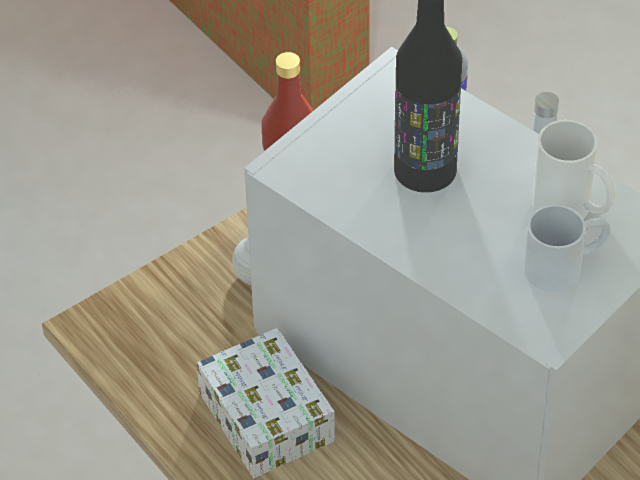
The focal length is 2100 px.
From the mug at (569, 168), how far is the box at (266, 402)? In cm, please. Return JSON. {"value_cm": 50}
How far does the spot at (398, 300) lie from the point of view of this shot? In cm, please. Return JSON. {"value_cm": 247}
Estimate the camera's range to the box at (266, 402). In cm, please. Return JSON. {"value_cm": 262}
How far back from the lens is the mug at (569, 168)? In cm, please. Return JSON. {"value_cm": 240}
